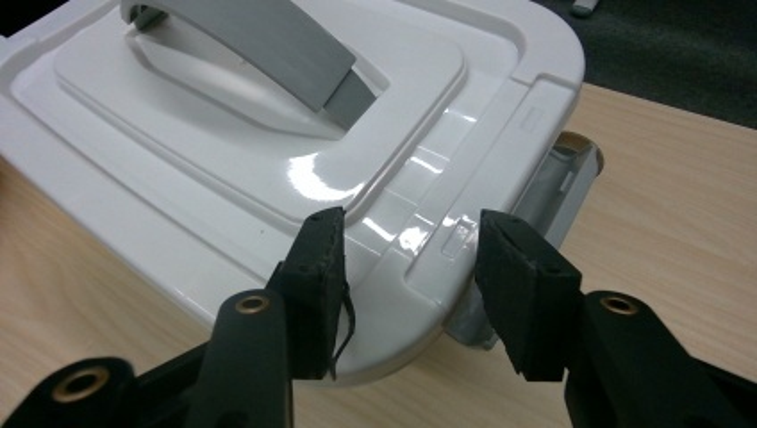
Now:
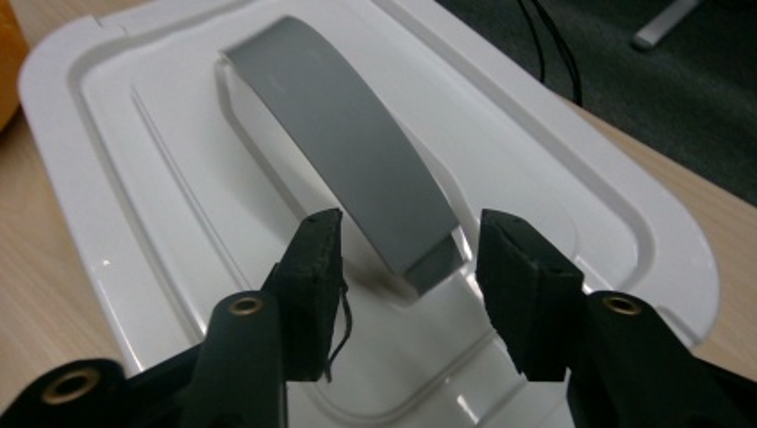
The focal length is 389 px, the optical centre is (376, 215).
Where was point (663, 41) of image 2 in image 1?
[600, 5]
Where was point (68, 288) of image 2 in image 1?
[51, 344]
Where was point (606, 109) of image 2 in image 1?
hidden
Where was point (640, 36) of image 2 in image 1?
[577, 4]
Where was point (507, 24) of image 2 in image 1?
hidden
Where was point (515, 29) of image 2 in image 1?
hidden
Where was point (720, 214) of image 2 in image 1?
[676, 129]
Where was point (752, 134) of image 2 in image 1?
[706, 70]
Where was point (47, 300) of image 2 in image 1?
[30, 361]
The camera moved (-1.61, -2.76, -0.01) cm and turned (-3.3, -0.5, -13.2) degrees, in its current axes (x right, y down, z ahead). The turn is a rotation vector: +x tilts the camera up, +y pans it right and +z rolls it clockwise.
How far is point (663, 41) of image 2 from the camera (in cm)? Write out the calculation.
In image 1: (600, 5)
Lens distortion: small
With the camera's turn undone = (600, 5) rotated by (3.3, 0.5, 13.2) degrees = (658, 34)
Parallax in y = 34 − 41 = -7 px, too small to triangulate
Depth by eye ≈ 136.0 cm
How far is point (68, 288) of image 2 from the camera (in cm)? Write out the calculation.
In image 1: (51, 344)
Lens distortion: small
With the camera's turn undone = (51, 344) rotated by (3.3, 0.5, 13.2) degrees = (43, 244)
Parallax in y = 244 − 288 = -44 px
Pixels from centre = 244 − 215 = 29 px
Depth = (focal length × move down − pixels from centre × move ahead) / parallax = (389 × (-2.76) − 29 × (-0.01)) / (-44) = (-1073.64 − (-0.29)) / (-44) = -1073.35 / (-44) = 24.4 cm
